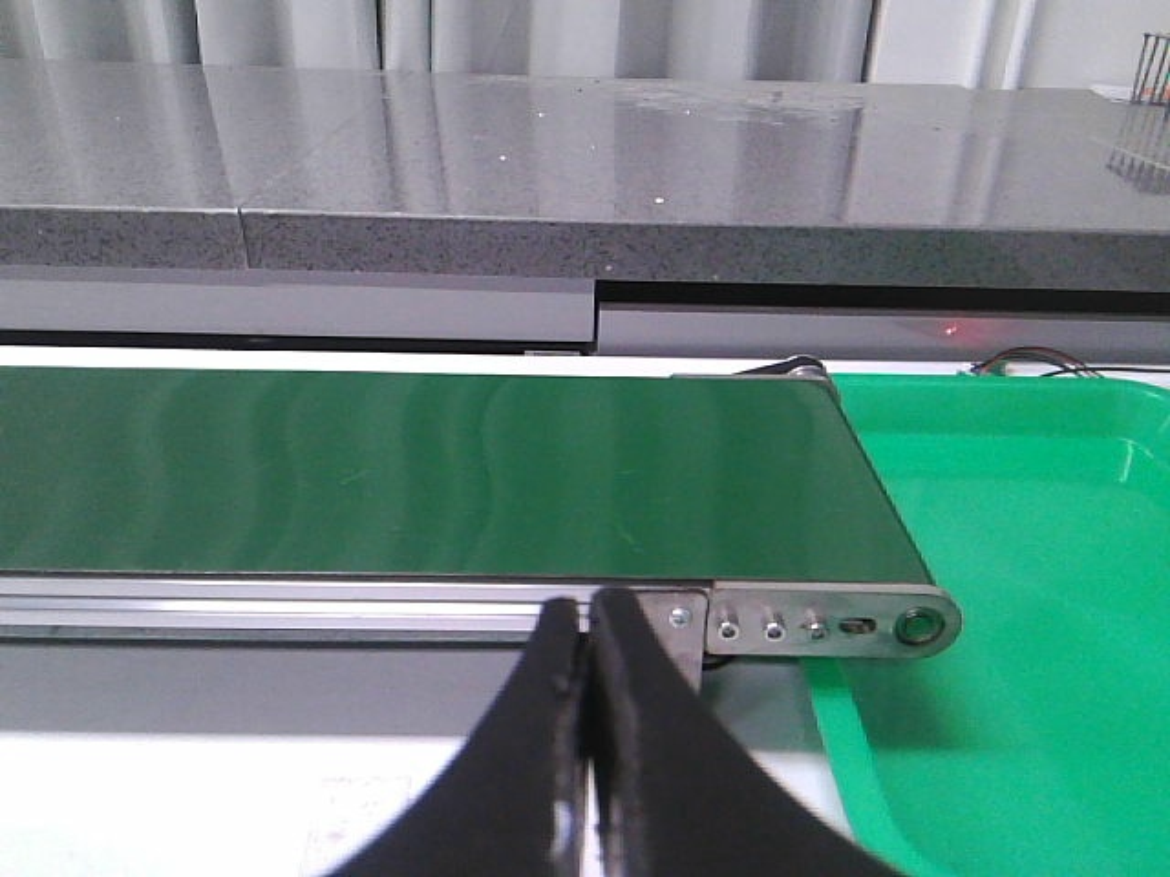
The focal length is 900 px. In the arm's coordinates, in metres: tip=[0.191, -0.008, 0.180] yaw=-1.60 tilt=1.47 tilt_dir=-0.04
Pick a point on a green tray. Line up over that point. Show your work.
Green tray: at (1006, 753)
Going straight down, the gripper lands: below the image
Gap right in the image: about 0.153 m
Gap up in the image: about 0.142 m
Image right, in the arm's axes = (cos(yaw), sin(yaw)) = (cos(-1.60), sin(-1.60)) = (-0.029, -1.000)
Image up, in the arm's axes = (-sin(yaw), cos(yaw)) = (1.000, -0.029)
Move = gap right * image right + gap up * image up = 0.153 * (-0.029, -1.000) + 0.142 * (1.000, -0.029) = (0.138, -0.157) m
New position = tip + move = (0.191, -0.008) + (0.138, -0.157) = (0.329, -0.165) m
Distance to move = sqrt(0.138^2 + (-0.157)^2) = 0.209 m
Lined up before the move (within 0.02 m)? 0.209 >= 0.02, so no
